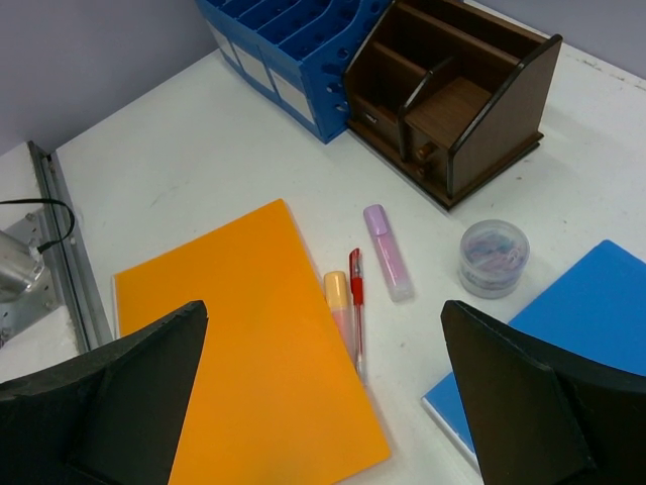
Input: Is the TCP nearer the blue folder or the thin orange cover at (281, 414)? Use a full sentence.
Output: The jaws are nearer to one of the blue folder and the thin orange cover, namely the thin orange cover.
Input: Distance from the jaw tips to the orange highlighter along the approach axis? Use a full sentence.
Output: The remaining forward travel before the fingers are even with the orange highlighter is 16.6 centimetres.
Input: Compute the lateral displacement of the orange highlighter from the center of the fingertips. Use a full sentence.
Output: To line the gripper up with the orange highlighter, it needs to move 1.1 centimetres right.
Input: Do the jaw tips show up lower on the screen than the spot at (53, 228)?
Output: Yes.
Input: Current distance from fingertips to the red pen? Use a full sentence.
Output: The gap between the jaw tips and the red pen is about 28.8 centimetres.
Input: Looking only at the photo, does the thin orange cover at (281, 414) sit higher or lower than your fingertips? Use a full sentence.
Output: In the photo, the thin orange cover at (281, 414) appears lower than the fingertips.
